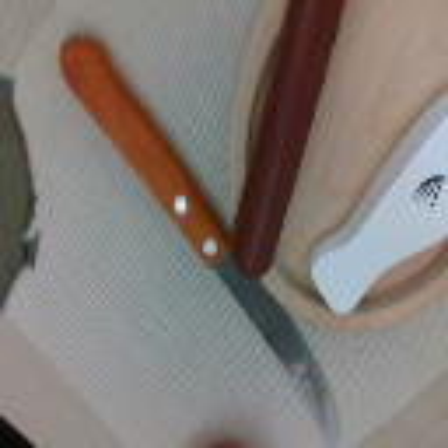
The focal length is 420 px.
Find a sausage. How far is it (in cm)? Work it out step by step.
Location: (288, 124)
Endpoints: (260, 130), (307, 142)
Size in the image = √((307 − 260)² + (142 − 130)²) = 49 px
Real size ≈ 2.0 cm
Distance from the camera = focal length × real size ÷ size in the image = 420 × 2.0 ÷ 49 = 17.1 cm
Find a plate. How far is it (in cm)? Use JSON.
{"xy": [376, 78], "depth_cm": 19.0}
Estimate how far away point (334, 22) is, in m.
0.165
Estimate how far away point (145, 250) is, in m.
0.226
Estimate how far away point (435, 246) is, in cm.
20.7
